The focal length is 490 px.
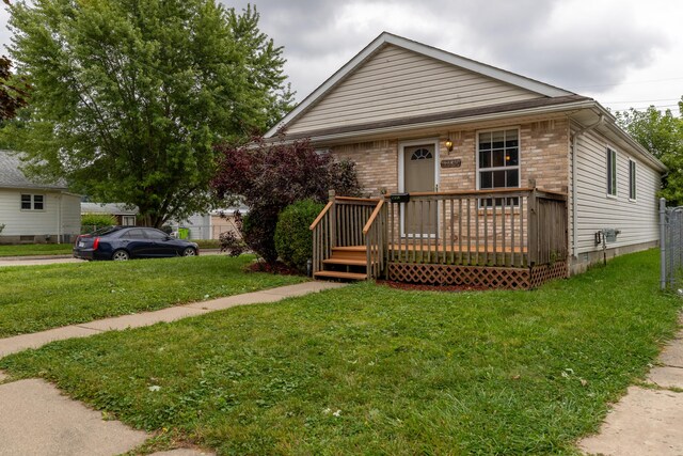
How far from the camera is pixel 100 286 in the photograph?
8.37 m

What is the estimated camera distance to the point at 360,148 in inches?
456

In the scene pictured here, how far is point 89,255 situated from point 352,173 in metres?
10.1

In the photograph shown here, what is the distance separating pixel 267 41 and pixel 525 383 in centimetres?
2639

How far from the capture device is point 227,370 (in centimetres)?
380

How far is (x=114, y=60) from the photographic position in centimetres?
2073

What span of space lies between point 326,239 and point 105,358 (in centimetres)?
564

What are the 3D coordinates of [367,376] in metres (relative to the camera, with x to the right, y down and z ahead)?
(0.19, 1.10, 3.61)

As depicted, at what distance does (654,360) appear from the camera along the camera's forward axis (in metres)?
4.18

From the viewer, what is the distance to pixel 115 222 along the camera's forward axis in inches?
1499

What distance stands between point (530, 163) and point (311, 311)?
570 cm

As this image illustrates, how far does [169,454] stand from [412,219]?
6.85 metres

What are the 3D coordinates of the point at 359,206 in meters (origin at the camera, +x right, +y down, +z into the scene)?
(0.37, -0.45, 10.20)

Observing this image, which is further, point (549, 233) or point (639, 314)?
point (549, 233)

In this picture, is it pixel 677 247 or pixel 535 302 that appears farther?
pixel 677 247

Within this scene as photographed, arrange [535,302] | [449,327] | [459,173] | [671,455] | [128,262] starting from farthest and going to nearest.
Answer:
[128,262], [459,173], [535,302], [449,327], [671,455]

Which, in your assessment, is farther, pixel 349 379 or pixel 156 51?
pixel 156 51

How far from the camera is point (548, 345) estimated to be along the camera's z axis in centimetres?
427

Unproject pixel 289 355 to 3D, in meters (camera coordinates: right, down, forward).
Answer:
(-0.44, 1.09, 4.18)

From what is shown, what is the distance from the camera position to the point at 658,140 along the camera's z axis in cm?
2688

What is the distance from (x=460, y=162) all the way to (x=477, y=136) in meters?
0.63

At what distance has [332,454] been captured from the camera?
2.49 meters

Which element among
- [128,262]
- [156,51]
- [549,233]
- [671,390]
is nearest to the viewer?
[671,390]
